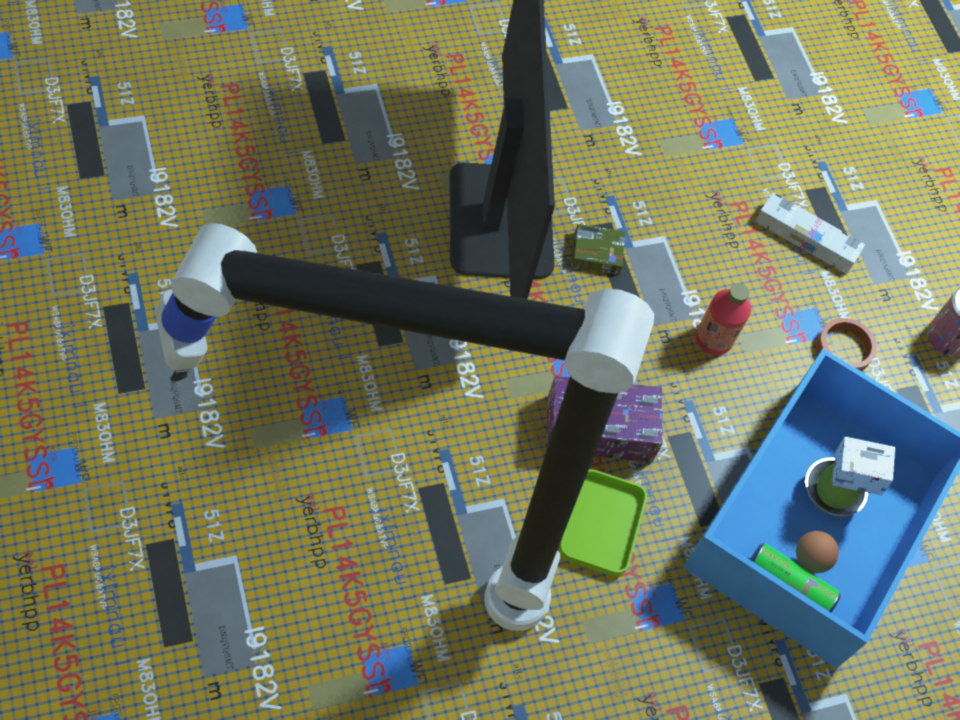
What is the true 3D distance from the ball @ column 817, row 552 to the point at column 171, row 549 (m)? A rough figure will do.

roughly 0.9 m

how much deeper in the frame is the point at column 770, row 43 than the box @ column 863, row 466
(Unit: m) A rough figure will do.

roughly 0.6 m

What's the distance to the bottle @ column 724, row 320 from the camera position (m)? A rough figure will do.

roughly 2.2 m

Given 5 m, is the point at column 136, row 273 nearer the camera than that?

yes

